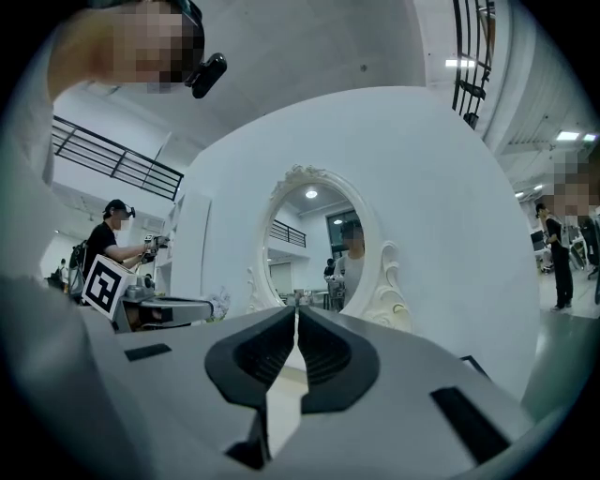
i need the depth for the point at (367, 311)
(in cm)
Approximately 37 cm
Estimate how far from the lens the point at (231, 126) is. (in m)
Approximately 3.51 m
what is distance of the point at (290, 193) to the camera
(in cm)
Approximately 67 cm
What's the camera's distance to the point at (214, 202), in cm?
Approximately 117 cm
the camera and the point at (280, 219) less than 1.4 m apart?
Yes
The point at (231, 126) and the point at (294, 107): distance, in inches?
Approximately 163 in
